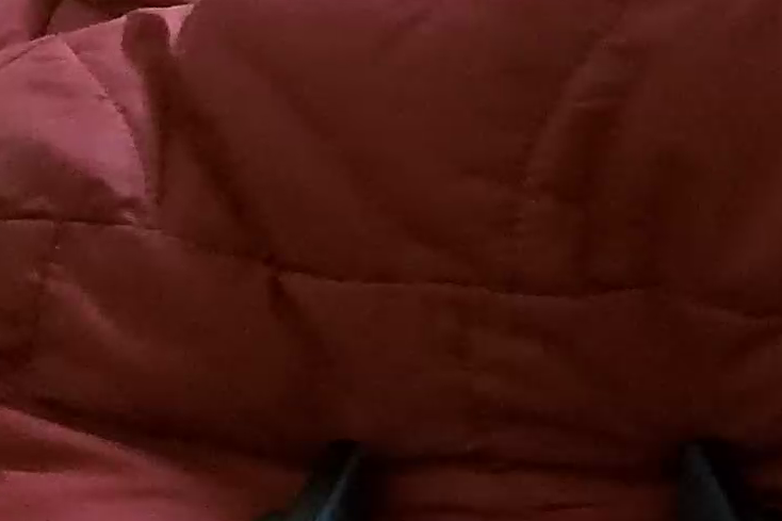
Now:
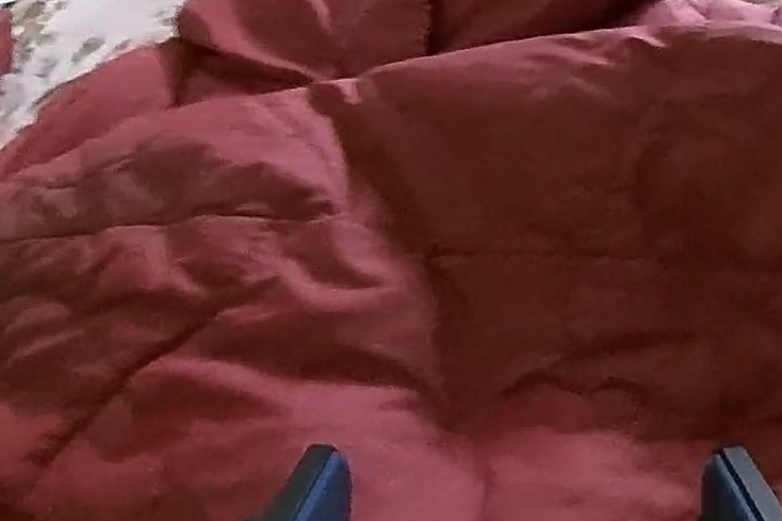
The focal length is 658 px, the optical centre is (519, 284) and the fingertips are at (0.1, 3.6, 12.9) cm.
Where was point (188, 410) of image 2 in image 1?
out of view
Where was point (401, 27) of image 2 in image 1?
out of view
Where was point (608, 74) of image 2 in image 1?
[522, 3]
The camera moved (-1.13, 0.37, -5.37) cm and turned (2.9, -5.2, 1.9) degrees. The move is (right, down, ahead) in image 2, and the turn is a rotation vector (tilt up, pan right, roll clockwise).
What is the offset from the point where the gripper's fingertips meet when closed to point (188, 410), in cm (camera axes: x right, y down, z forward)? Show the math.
Match in image 1: out of view, so can't triangulate
Estimated depth ≈ 14.1 cm
Right of the camera ≈ -7.9 cm
Down from the camera ≈ 3.0 cm
From the fingertips = (right, down, depth) - fingertips = (-7.9, 3.0, 14.1) - (0.1, 3.6, 12.9) = (-8.0, -0.6, 1.2) cm
Would the fingertips close on that exact spot? no
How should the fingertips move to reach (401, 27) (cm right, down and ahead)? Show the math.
Match in image 1: out of view, so can't triangulate
Estimated depth ≈ 24.4 cm
Right of the camera ≈ -4.7 cm
Down from the camera ≈ -10.2 cm
From the fingertips = (right, down, depth) - fingertips = (-4.7, -10.2, 24.4) - (0.1, 3.6, 12.9) = (-4.8, -13.8, 11.5) cm
Would the fingertips close on that exact spot? no
